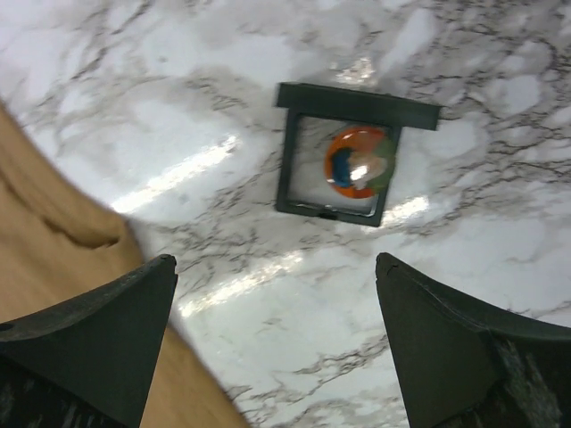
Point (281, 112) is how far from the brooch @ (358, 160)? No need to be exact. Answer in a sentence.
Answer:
In the real scene, the brooch @ (358, 160) and point (281, 112) are separated by 57 mm, point to point.
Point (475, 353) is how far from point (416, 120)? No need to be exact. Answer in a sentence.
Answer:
In the real scene, point (416, 120) and point (475, 353) are separated by 101 mm, point to point.
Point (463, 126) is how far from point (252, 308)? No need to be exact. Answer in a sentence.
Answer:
In the real scene, point (252, 308) and point (463, 126) are separated by 190 mm, point to point.
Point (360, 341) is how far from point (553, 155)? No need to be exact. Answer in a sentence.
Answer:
In the real scene, point (553, 155) and point (360, 341) are separated by 178 mm, point to point.
